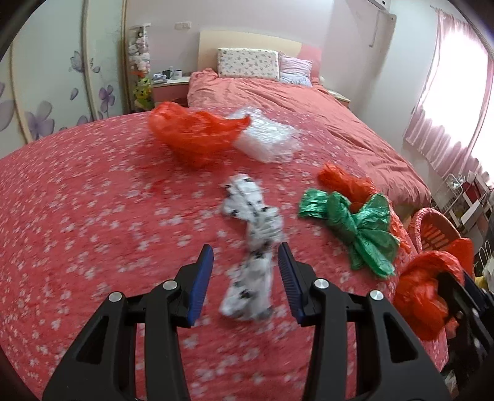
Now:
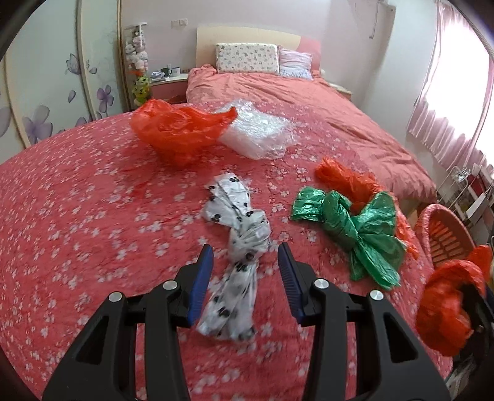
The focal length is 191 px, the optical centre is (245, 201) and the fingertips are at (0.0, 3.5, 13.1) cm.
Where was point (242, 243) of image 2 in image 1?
[260, 234]
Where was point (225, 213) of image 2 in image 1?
[242, 209]
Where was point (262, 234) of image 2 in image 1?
[277, 226]
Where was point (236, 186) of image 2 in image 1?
[251, 186]
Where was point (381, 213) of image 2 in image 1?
[377, 212]
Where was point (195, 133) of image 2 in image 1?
[213, 136]
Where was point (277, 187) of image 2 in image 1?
[285, 188]
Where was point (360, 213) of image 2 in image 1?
[358, 211]
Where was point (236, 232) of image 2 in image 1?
[253, 225]
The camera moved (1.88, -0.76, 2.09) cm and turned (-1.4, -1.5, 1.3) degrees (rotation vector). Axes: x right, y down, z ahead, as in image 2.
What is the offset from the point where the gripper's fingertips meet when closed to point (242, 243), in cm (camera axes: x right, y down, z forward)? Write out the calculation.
Match in image 1: (260, 234)
Lens distortion: small
Corrected for the turn = (260, 234) rotated by (1.4, 1.5, -1.3) degrees = (266, 229)
Parallax in x = 266 - 242 = 24 px
Pixels from centre = 266 - 245 = 21 px
Depth = (focal length * move right - pixels from centre * move ahead) / parallax = (191 * 1.88 - 21 * 2.09) / 24 = (359.08 - 43.89) / 24 = 315.19 / 24 = 13.1 cm
Right of the camera = (x - centre x) * depth / focal length = (242 - 245) * 13.1 / 191 = -0.2 cm
Down from the camera = (y - centre y) * depth / focal length = (243 - 201) * 13.1 / 191 = 2.9 cm
Offset = (right, down, depth) - fingertips = (-0.2, 2.9, 13.1) - (0.0, 3.5, 13.1) = (-0.2, -0.6, 0.0) cm
Between the fingers? yes
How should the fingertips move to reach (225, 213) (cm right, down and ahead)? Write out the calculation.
Match in image 1: (242, 209)
Lens distortion: small
Corrected for the turn = (242, 209) rotated by (1.4, 1.5, -1.3) degrees = (247, 204)
Parallax in x = 247 - 225 = 22 px
Pixels from centre = 247 - 245 = 2 px
Depth = (focal length * move right - pixels from centre * move ahead) / parallax = (191 * 1.88 - 2 * 2.09) / 22 = (359.08 - 4.18) / 22 = 354.9 / 22 = 16.1 cm
Right of the camera = (x - centre x) * depth / focal length = (225 - 245) * 16.1 / 191 = -1.7 cm
Down from the camera = (y - centre y) * depth / focal length = (213 - 201) * 16.1 / 191 = 1.0 cm
Offset = (right, down, depth) - fingertips = (-1.7, 1.0, 16.1) - (0.0, 3.5, 13.1) = (-1.7, -2.5, 3.0) cm
Between the fingers? no
